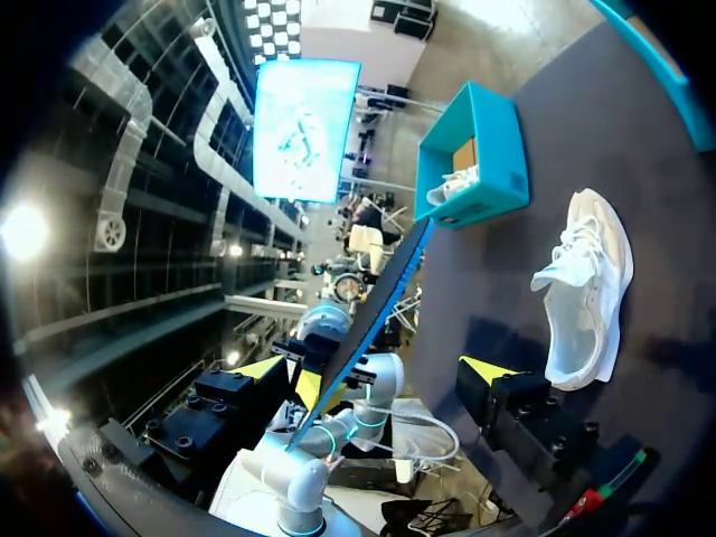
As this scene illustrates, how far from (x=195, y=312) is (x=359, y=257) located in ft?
11.853

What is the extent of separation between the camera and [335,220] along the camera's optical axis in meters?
6.187

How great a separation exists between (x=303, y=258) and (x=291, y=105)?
5.498 m

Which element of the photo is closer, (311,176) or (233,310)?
(311,176)

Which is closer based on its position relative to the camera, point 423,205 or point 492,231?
point 492,231

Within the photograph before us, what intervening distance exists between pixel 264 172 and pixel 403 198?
3.036 meters

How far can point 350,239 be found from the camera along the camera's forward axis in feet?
10.500

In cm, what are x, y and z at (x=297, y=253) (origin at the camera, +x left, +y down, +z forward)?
(221.2, -62.9, 653.9)

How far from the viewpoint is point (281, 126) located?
123.2cm

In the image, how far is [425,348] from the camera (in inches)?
34.33

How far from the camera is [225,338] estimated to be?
15.839 ft

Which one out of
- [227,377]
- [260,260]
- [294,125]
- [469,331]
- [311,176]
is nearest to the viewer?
[227,377]

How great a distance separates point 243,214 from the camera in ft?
17.425

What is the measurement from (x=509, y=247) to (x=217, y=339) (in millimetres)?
5880

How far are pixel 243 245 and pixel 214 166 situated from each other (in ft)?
7.916

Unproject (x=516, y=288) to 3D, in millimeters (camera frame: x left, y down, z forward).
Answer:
(-306, 28, 440)

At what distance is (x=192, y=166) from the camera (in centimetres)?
309.8

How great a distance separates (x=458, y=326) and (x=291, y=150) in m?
1.459

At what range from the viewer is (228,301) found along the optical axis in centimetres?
500.2

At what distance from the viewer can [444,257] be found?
2.629 ft

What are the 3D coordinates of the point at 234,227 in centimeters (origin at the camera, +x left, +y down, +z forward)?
(345.0, -117.7, 503.0)

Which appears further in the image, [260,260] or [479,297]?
[260,260]

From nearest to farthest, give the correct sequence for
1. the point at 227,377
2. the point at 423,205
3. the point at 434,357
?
the point at 227,377 → the point at 423,205 → the point at 434,357
